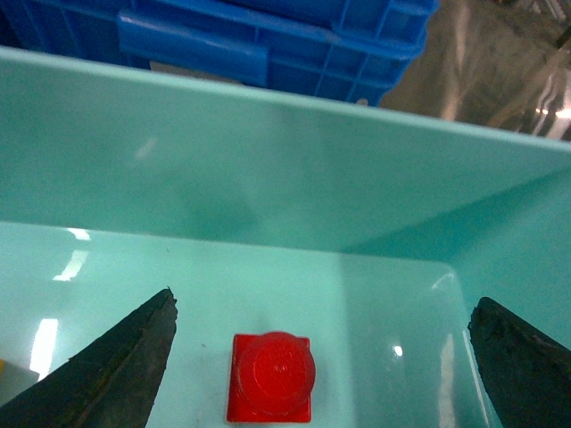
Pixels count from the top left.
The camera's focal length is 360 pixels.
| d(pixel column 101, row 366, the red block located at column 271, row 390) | 5.9cm |
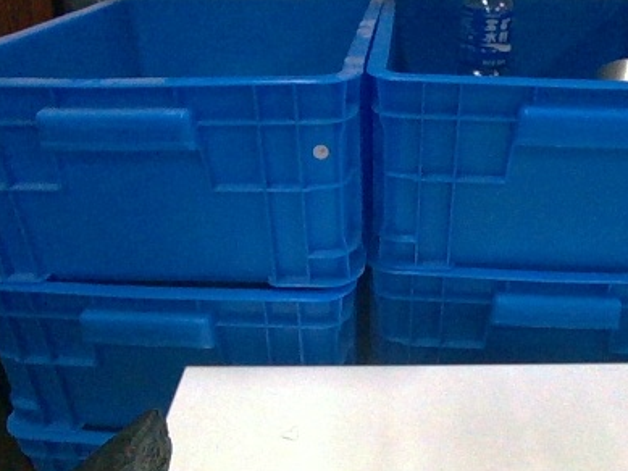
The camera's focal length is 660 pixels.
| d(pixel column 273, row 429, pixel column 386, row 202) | 18.9cm |
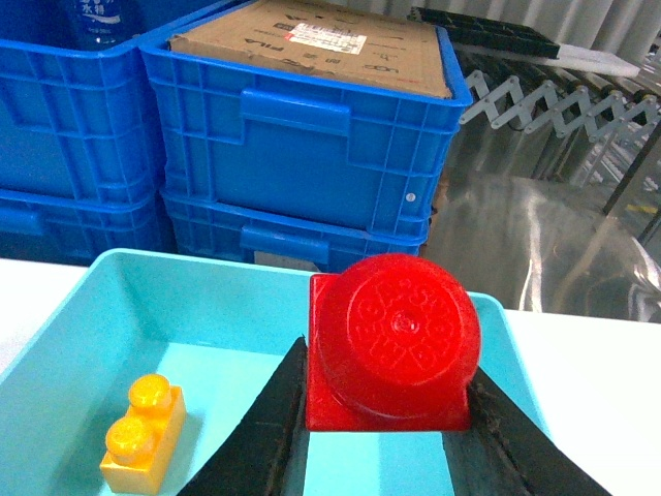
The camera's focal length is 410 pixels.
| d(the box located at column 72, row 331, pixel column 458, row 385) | 28.9cm |
